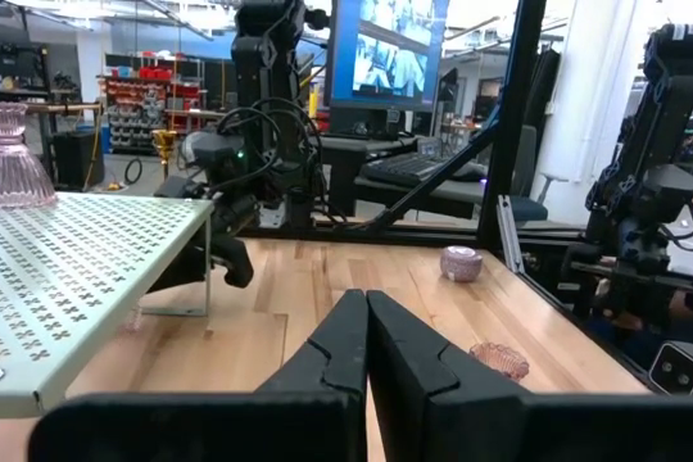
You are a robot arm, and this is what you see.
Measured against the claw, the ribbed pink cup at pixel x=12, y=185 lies left.
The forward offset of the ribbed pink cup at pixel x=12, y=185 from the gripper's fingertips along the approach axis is 229 millimetres.
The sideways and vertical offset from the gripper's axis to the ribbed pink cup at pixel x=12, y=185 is 267 millimetres to the left and 21 millimetres down.
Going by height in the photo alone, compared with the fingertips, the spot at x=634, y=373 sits lower.
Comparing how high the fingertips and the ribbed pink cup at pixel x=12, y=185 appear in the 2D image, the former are lower.
